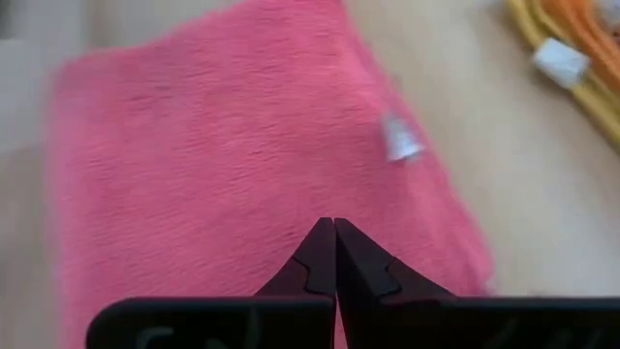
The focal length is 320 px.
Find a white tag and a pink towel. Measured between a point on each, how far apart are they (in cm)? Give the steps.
White tag: pixel (560, 61), depth ≈ 14.9 cm
Pink towel: pixel (218, 143), depth ≈ 14.6 cm
Offset across the image ≈ 16.7 cm
Depth offset = 14.9 - 14.6 = 0.3 cm
Total distance = √(offset across the image² + depth offset²) = √(16.7² + 0.3²) = 16.7 cm
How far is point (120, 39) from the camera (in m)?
0.167
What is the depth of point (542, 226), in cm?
13.8
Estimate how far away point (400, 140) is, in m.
0.146
